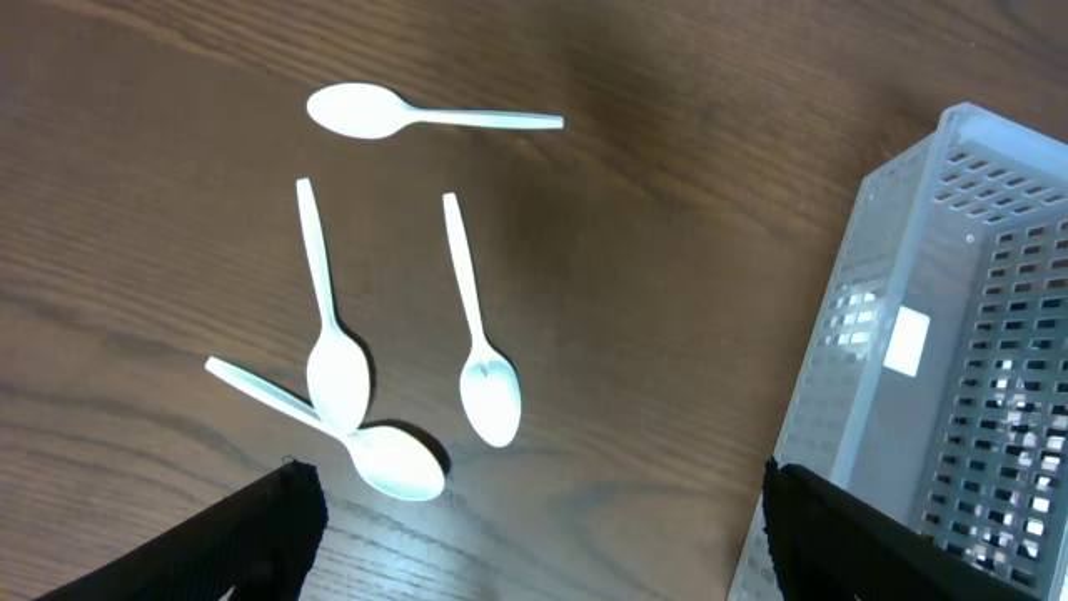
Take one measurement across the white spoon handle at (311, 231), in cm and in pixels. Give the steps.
Real size ≈ 9.9 cm
Edge pixels: (302, 178), (328, 323)
Size in the image = √((328 − 302)² + (323 − 178)²) = 147 px
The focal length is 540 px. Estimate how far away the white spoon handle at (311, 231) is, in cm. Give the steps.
Depth = focal length × real size ÷ size in the image = 540 × 9.9 ÷ 147 = 36.4 cm
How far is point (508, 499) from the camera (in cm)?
34.6
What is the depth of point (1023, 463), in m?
0.313
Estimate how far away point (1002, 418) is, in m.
0.335
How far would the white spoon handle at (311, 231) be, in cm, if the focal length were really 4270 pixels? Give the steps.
Depth = focal length × real size ÷ size in the image = 4270 × 9.9 ÷ 147 = 287.6 cm
